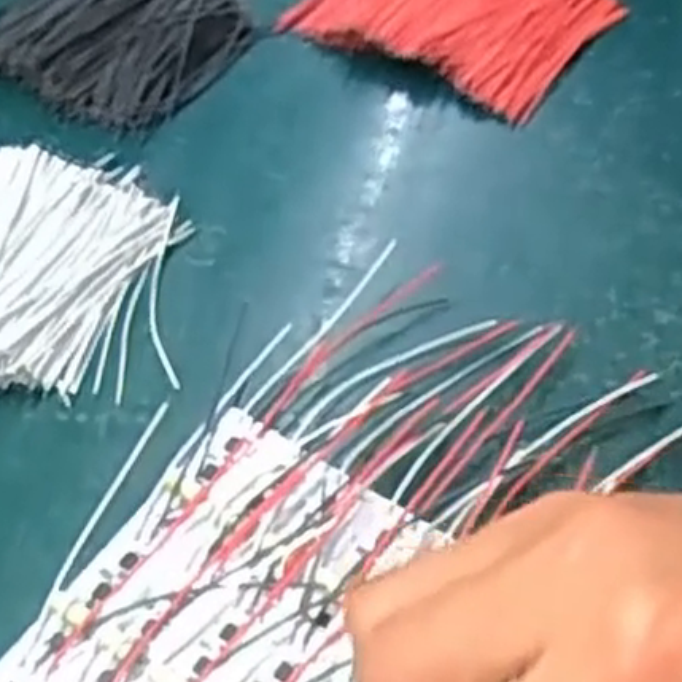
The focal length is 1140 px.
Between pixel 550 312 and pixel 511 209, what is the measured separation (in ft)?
0.161

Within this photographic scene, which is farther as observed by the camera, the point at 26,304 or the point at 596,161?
the point at 596,161

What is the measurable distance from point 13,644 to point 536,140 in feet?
0.827

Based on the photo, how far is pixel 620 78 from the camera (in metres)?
0.443

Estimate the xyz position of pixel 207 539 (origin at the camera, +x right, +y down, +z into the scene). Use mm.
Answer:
(-37, 55, 318)

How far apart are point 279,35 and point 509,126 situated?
10.9 centimetres

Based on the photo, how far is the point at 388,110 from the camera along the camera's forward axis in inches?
17.37

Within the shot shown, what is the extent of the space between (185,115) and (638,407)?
209 millimetres

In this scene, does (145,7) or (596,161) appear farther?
(145,7)

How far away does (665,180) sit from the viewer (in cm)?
40.5

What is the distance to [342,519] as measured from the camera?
32.1cm

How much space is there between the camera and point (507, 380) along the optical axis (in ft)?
1.145

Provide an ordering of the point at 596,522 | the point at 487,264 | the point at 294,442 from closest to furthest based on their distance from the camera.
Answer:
the point at 596,522 < the point at 294,442 < the point at 487,264

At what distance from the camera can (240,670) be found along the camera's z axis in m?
0.295

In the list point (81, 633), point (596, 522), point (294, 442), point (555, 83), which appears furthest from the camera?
point (555, 83)

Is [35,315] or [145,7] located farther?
[145,7]

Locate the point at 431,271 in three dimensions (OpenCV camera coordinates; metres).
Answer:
(0.029, -0.023, 0.375)

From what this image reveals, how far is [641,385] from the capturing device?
0.343m

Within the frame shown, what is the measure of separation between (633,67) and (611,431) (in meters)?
0.174

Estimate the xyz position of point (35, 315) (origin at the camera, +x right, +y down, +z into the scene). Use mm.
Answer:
(-99, -8, 364)

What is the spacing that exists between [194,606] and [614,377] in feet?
0.471

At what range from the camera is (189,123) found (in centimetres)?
43.9

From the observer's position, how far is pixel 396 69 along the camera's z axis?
45.0 centimetres
